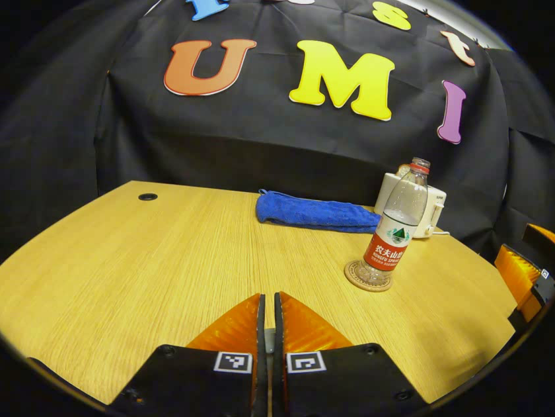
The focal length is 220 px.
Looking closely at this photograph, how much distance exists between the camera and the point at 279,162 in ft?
2.006

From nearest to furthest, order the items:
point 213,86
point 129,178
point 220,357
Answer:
1. point 220,357
2. point 213,86
3. point 129,178

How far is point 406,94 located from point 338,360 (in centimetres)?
82.1

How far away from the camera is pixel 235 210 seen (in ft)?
1.650

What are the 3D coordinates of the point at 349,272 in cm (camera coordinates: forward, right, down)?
(30.7, 11.4, 11.4)

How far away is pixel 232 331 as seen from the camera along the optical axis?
97 millimetres

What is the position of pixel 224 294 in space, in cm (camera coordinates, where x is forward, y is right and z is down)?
(23.0, -6.4, 11.7)

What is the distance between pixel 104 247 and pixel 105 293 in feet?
0.377

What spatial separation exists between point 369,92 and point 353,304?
670mm

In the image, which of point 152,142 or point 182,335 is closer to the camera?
point 182,335

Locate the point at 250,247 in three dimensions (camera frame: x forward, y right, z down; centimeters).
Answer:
(35.3, -4.5, 7.5)

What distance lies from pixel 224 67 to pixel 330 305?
2.449 feet

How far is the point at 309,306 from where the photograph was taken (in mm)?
229

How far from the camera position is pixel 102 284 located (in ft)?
0.581

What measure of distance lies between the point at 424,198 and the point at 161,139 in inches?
27.51

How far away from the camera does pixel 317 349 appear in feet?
0.264

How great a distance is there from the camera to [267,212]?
46.5cm

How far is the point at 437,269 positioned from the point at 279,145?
55.1 centimetres

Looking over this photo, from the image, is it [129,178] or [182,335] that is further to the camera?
[129,178]

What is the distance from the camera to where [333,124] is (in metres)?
0.579

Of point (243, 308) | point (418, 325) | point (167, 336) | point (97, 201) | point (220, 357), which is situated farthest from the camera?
point (97, 201)

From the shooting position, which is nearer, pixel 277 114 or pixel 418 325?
pixel 418 325

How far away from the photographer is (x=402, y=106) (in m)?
0.549
